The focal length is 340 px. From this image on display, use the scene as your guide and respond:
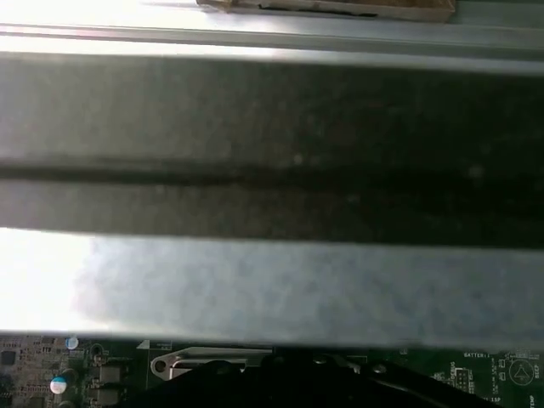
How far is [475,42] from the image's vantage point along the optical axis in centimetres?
20.9

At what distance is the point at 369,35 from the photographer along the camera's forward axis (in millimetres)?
209

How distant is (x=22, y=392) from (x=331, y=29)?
25.9 centimetres

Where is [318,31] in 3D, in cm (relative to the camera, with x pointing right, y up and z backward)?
(3.0, 11.0, -20.9)

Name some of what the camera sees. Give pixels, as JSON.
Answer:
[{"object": "case wall", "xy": [272, 153]}]

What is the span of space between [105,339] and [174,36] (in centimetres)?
17.8

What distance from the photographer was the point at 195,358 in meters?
0.164

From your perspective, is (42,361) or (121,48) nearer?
(42,361)

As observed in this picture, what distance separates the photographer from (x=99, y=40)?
20.7 centimetres

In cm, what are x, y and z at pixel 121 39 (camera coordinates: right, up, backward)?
(-9.2, 10.5, -20.7)

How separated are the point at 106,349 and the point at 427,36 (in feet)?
0.840

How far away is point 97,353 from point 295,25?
215 mm

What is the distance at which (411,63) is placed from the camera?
0.207 metres

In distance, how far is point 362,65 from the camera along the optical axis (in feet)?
0.686

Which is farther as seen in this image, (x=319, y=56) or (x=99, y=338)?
(x=319, y=56)

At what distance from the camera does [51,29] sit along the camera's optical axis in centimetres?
20.7

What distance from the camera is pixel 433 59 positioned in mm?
209

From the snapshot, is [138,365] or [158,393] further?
[138,365]
